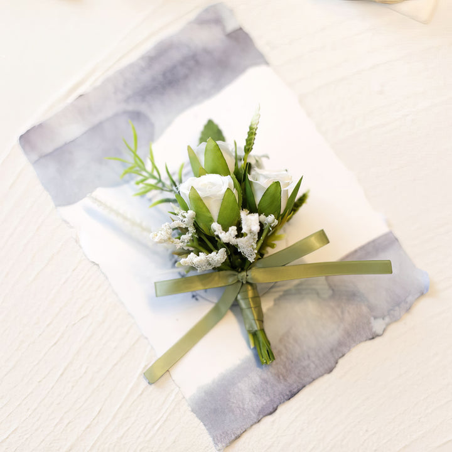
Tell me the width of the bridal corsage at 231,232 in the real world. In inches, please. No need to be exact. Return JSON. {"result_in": 3}
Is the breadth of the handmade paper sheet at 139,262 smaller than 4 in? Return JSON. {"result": false}
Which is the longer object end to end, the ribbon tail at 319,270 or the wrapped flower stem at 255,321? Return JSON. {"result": "ribbon tail"}
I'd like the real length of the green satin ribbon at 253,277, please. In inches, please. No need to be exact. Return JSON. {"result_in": 5}
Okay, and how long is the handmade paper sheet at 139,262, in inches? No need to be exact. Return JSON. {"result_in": 7}
